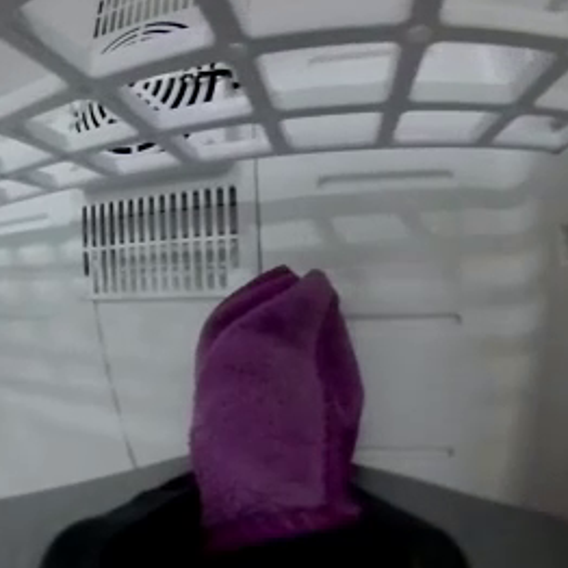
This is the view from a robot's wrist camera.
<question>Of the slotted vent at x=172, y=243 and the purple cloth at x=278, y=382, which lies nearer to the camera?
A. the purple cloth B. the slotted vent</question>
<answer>A</answer>
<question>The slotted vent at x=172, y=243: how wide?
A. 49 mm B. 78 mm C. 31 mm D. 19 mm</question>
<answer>A</answer>
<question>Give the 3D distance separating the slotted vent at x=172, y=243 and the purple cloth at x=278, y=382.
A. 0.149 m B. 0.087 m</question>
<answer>B</answer>
